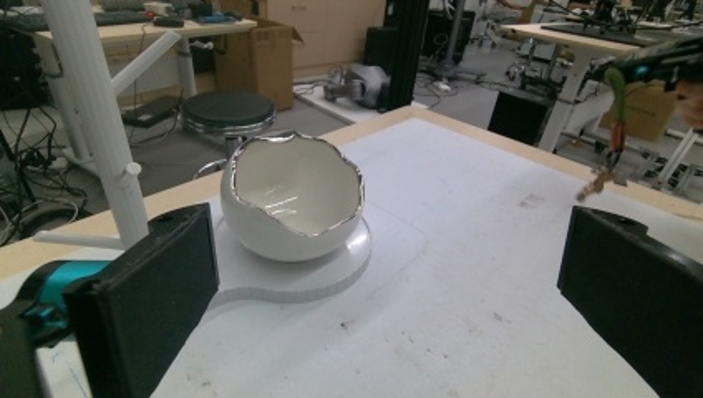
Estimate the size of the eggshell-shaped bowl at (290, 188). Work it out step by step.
Actual size ≈ 12.8 cm
Edges: (221, 197), (363, 197)
Size in the image = 363 - 221 = 142 px
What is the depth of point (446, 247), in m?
0.411
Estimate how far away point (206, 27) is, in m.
1.570
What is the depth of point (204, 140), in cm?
203.5
